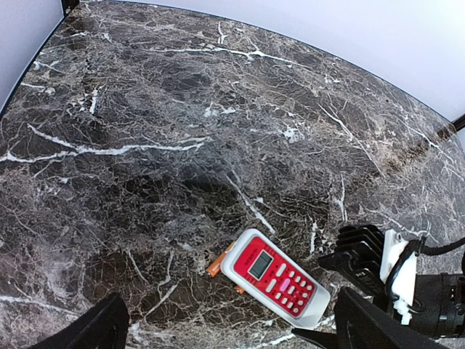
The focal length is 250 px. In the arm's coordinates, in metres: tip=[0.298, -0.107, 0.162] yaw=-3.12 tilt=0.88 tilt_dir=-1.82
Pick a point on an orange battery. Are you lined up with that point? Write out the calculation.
Orange battery: at (213, 269)
Going straight down, the gripper lands at: (185, 291)
Gap right in the picture: about 0.027 m
Gap up in the picture: about 0.022 m
Picture right, in the arm's axes = (cos(yaw), sin(yaw)) = (cos(-3.12), sin(-3.12)) = (-1.000, -0.022)
Picture up, in the arm's axes = (-sin(yaw), cos(yaw)) = (0.022, -1.000)
Move = gap right * picture right + gap up * picture up = 0.027 * (-1.000, -0.022) + 0.022 * (0.022, -1.000) = (-0.027, -0.023) m
Target = tip + move = (0.298, -0.107) + (-0.027, -0.023) = (0.271, -0.130) m
Length of the move = sqrt((-0.027)^2 + (-0.023)^2) = 0.035 m
Lined up (within 0.02 m)? 0.035 >= 0.02, so no
